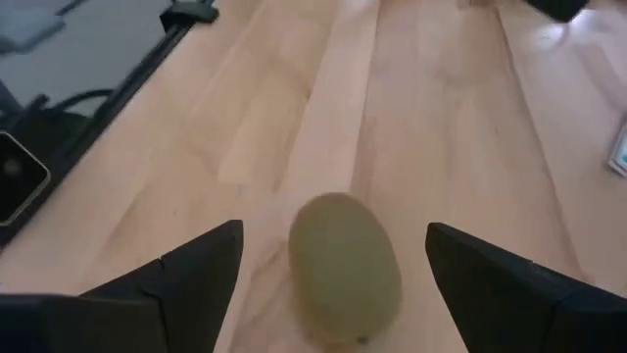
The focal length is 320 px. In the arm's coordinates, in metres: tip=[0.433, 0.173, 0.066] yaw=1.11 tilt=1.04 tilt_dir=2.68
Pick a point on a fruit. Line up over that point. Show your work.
Fruit: at (345, 267)
Going straight down, the gripper lands at: (336, 268)
Offset right in the picture ≈ 0.004 m
Offset up in the picture ≈ 0.001 m
Picture right, in the arm's axes = (cos(yaw), sin(yaw)) = (cos(1.11), sin(1.11)) = (0.445, 0.896)
Picture up, in the arm's axes = (-sin(yaw), cos(yaw)) = (-0.896, 0.445)
Move = offset right · picture right + offset up · picture up = 0.004 · (0.445, 0.896) + 0.001 · (-0.896, 0.445) = (0.001, 0.004) m
Goal = tip + move = (0.433, 0.173) + (0.001, 0.004) = (0.434, 0.177) m
Length of the move = √(0.001² + 0.004²) = 0.004 m
Lined up before the move (within 0.02 m)? 0.004 < 0.02, so yes
